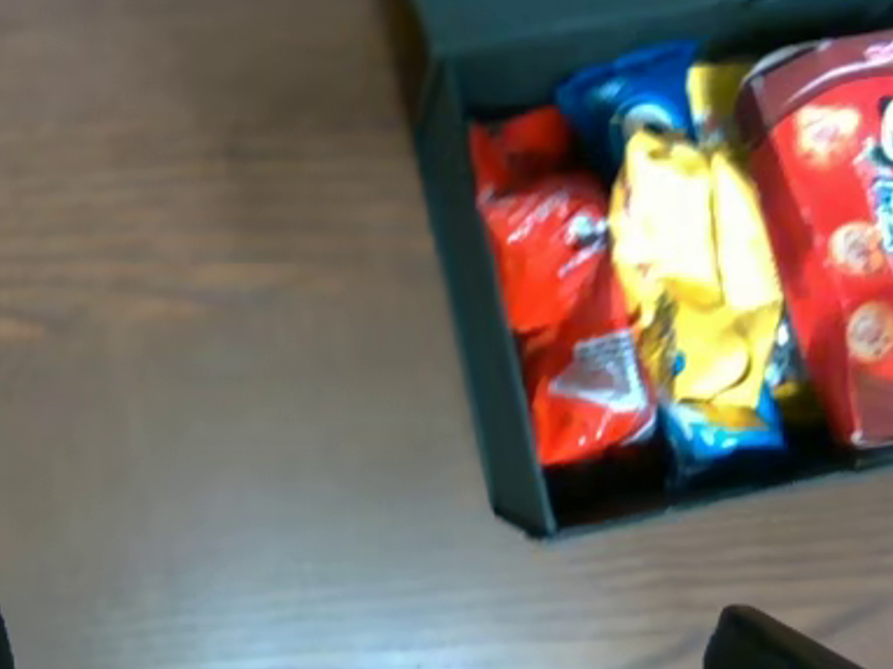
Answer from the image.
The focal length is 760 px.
pixel of the container: (x=497, y=376)
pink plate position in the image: no pink plate visible
